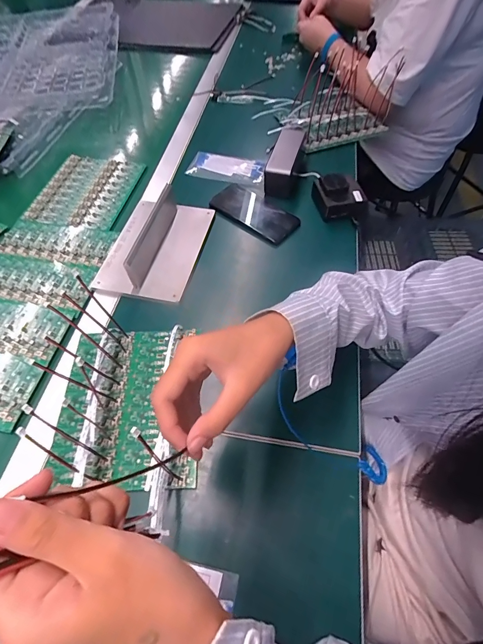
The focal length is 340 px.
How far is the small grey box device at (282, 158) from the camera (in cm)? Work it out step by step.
Edges: (295, 128), (273, 197)
Actual size ≈ 13.3 cm
Size in pixels = √((295 − 273)² + (197 − 128)²) = 72 px
Distance = focal length × actual size / size in pixels = 340 × 13.3 / 72 = 62.8 cm
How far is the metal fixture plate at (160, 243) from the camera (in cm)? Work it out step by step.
Edges: (168, 185), (106, 293)
Actual size ≈ 19.6 cm
Size in pixels = √((168 − 106)² + (293 − 185)²) = 125 px
Distance = focal length × actual size / size in pixels = 340 × 19.6 / 125 = 53.3 cm
